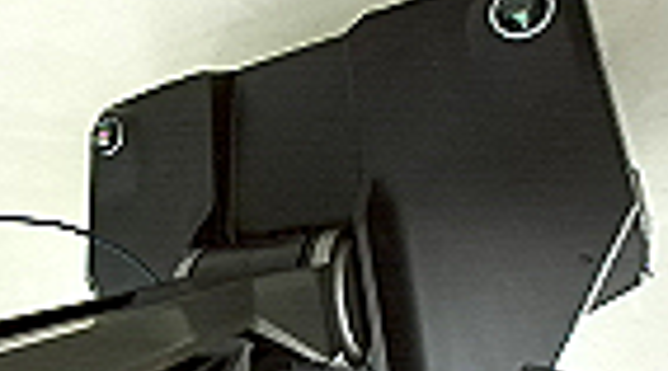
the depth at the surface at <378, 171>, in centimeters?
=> About 42.8 centimeters
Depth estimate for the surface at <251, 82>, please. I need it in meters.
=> About 0.581 meters
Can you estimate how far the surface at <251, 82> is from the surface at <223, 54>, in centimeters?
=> About 32.7 centimeters
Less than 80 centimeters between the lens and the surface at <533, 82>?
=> Yes
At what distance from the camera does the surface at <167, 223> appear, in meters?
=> About 0.542 meters
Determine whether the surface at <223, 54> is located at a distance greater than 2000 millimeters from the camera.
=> No
